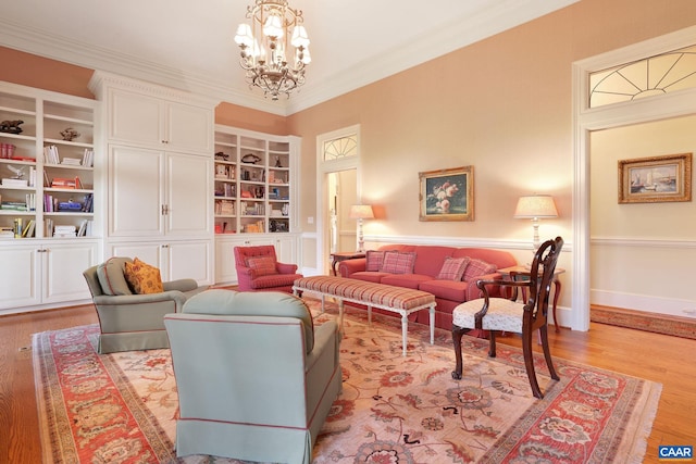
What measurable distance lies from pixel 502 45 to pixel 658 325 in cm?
373

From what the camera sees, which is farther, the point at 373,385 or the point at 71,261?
the point at 71,261

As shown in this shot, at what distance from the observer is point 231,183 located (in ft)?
22.3

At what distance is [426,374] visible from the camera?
271 centimetres

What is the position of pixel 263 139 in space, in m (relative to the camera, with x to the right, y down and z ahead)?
(-1.70, -1.86, 7.13)

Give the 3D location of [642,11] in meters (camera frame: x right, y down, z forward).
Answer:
(2.83, -2.12, 3.41)

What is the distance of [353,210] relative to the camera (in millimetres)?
5785

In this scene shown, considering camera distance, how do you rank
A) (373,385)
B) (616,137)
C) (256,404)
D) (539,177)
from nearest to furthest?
1. (256,404)
2. (373,385)
3. (539,177)
4. (616,137)

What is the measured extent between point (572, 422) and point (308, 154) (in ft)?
20.5

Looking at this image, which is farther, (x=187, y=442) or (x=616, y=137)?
(x=616, y=137)

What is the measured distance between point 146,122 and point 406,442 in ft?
18.0

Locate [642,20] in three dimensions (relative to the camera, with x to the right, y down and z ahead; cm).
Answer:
(284, -204, 341)

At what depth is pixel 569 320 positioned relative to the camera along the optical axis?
12.9 feet

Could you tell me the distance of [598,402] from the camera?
7.47 feet

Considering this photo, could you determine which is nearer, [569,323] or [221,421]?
[221,421]

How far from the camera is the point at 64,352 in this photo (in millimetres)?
3195

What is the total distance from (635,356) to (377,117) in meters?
4.57

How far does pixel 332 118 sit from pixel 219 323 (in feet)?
18.7

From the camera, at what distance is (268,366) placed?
5.30ft

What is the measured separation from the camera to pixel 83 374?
2.75m

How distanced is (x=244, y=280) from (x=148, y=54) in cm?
387

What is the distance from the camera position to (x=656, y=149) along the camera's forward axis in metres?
4.64

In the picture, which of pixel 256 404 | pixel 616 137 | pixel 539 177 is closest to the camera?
pixel 256 404
